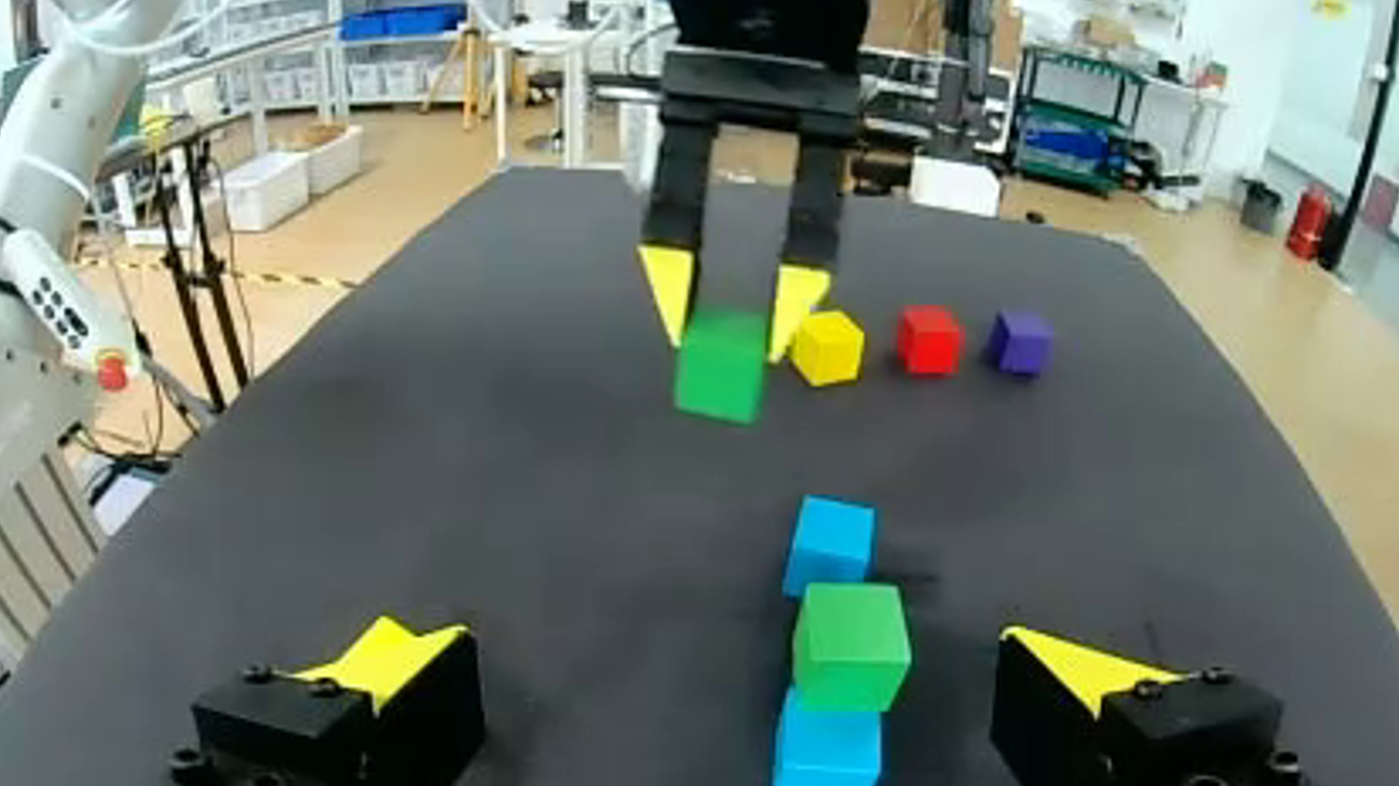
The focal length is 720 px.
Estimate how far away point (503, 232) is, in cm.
56.1
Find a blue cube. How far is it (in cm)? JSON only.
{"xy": [834, 533], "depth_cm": 27.5}
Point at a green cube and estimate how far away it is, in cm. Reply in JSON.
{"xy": [851, 652], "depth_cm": 19.5}
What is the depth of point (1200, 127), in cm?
382.6
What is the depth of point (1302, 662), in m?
0.254
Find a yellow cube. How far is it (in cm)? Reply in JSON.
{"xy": [828, 343], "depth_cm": 40.6}
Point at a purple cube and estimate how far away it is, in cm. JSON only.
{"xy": [1017, 337], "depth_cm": 43.6}
